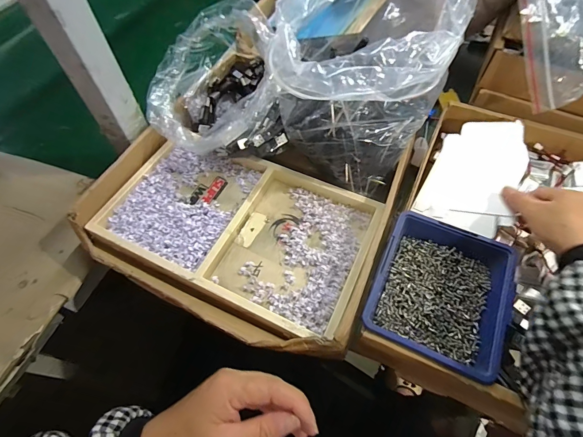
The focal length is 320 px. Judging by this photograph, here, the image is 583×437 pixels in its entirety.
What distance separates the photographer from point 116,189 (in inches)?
16.94

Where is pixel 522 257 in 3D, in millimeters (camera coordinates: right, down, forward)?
(277, 47, 389)

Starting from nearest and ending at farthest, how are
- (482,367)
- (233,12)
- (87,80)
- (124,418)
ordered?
(124,418) → (482,367) → (87,80) → (233,12)

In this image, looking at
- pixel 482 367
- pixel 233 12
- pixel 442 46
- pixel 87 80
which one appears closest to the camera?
pixel 482 367

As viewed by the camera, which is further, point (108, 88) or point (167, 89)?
point (167, 89)

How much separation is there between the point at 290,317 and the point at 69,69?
367 mm

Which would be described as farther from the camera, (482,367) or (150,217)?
(150,217)

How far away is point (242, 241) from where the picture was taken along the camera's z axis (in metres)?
0.412

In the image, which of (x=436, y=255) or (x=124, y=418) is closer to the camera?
(x=124, y=418)

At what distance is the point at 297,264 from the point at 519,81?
0.397 m

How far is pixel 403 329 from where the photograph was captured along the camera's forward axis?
0.326 metres

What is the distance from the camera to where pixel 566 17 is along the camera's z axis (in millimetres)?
386

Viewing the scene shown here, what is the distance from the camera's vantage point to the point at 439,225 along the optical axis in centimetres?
35.4

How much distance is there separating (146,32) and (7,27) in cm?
48.1

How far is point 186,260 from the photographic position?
0.391 meters

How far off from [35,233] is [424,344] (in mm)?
495

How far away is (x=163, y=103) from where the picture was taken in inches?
17.61

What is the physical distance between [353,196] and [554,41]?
0.988 ft

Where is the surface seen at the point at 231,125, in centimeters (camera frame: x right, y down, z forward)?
(-8.0, -12.3, 42.9)

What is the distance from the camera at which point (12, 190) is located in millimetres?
486

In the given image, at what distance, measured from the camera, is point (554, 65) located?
393 millimetres

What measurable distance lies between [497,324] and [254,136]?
35.1 cm

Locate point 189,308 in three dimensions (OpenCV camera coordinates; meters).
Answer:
(-0.111, 0.098, 0.352)
